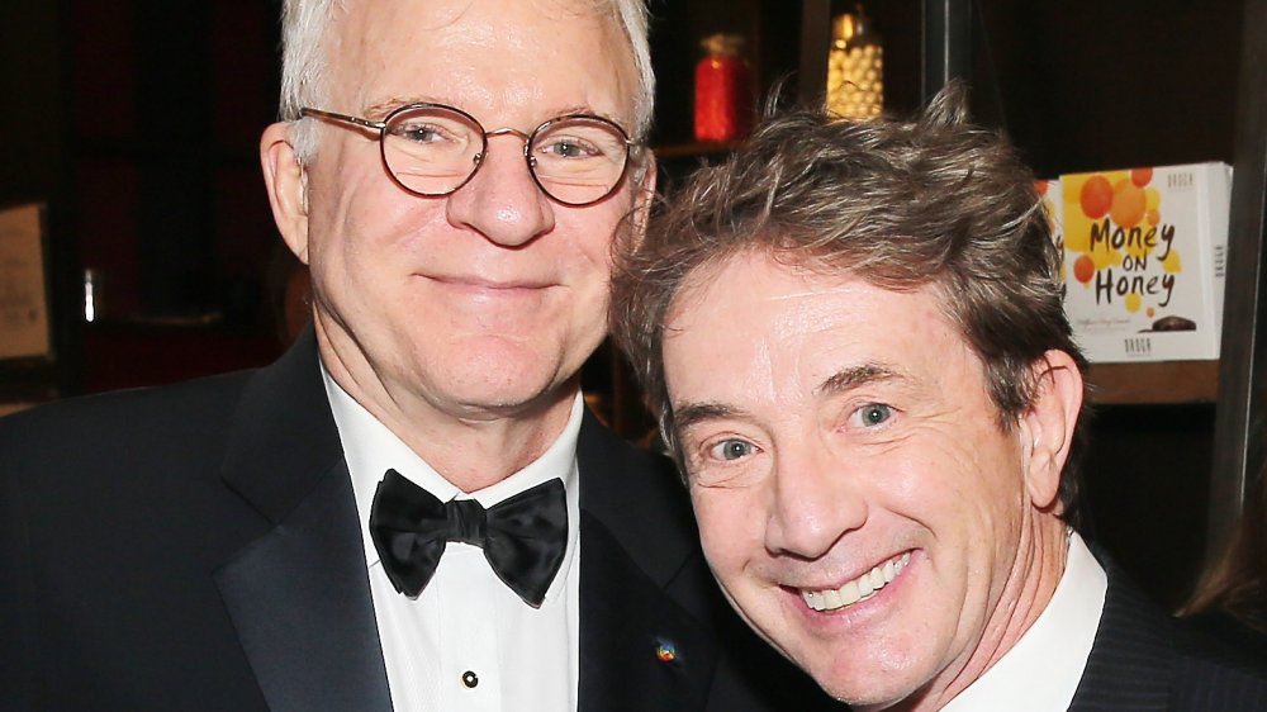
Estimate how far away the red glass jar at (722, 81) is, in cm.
445.7
